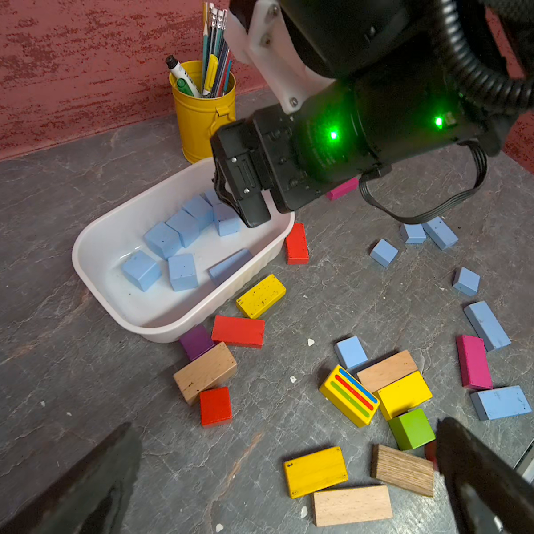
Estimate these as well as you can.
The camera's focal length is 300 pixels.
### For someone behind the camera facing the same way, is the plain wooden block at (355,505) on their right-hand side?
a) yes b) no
a) yes

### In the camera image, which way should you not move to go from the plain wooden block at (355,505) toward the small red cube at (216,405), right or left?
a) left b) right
b) right

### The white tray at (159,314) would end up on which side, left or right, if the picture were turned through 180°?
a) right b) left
a) right

